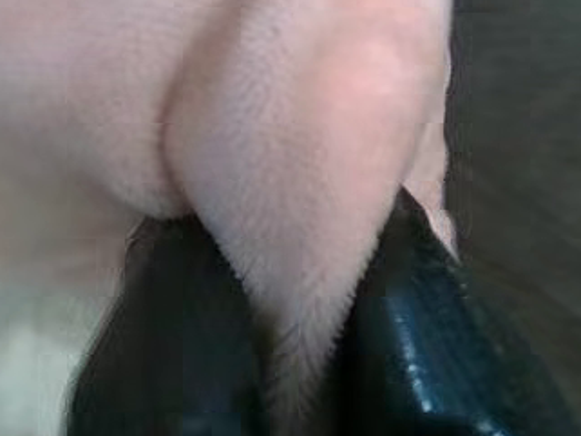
Can you estimate how far the plush at pixel [303, 212] is from the spot at pixel [163, 203]? I need it in meters. Use a full sentence.

The spot at pixel [163, 203] and the plush at pixel [303, 212] sit about 0.014 m from each other.

please estimate depth for the plush at pixel [303, 212]
I need it in meters. Use a full sentence.

The plush at pixel [303, 212] is at a depth of 0.062 m.

Find the distance between the spot at pixel [254, 42] and the camera. I need it in meters. Use a full sentence.

By my estimate, the spot at pixel [254, 42] is 0.061 m from the camera.

